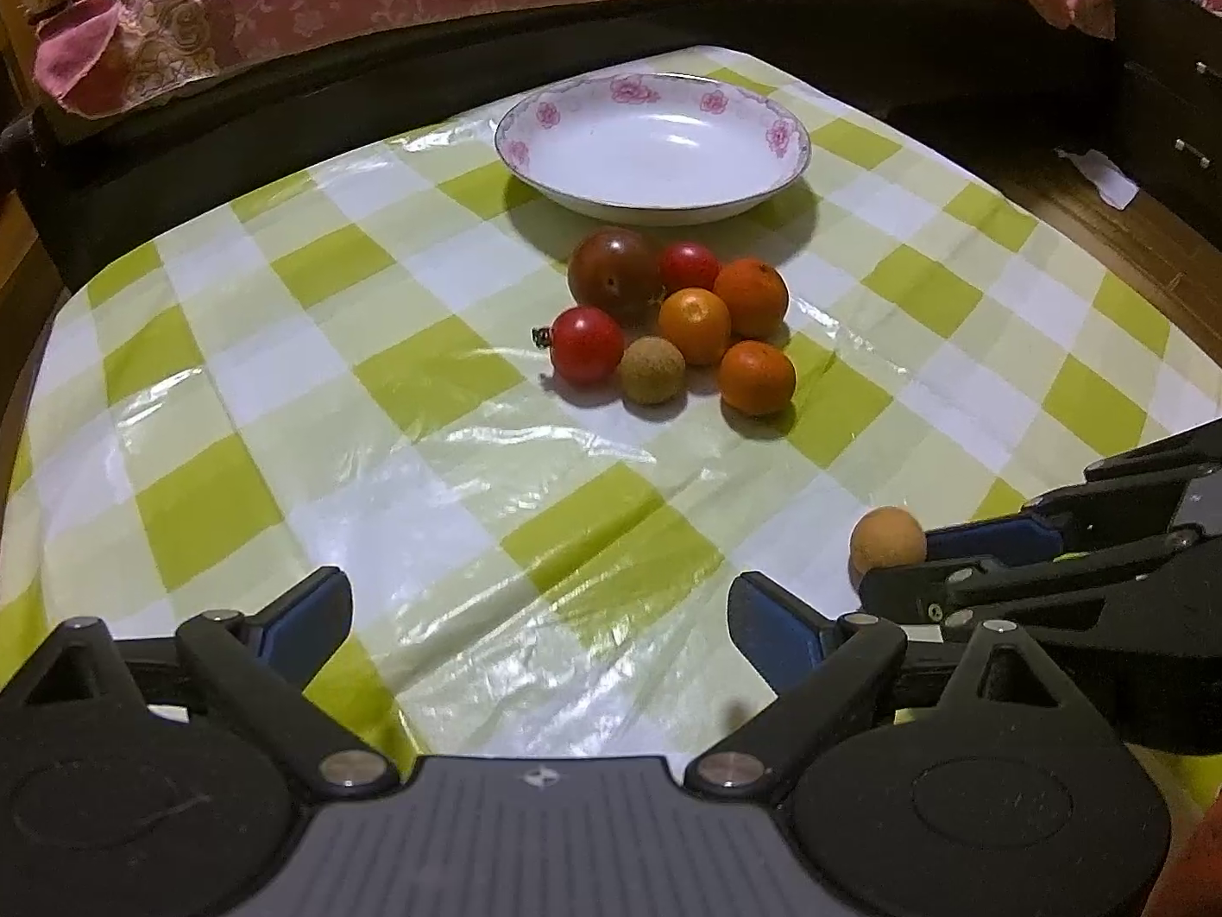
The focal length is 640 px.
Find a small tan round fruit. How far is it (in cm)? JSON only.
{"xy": [652, 368], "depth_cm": 23.9}
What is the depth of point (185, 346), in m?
0.29
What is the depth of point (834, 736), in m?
0.07
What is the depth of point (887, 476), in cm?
21.6
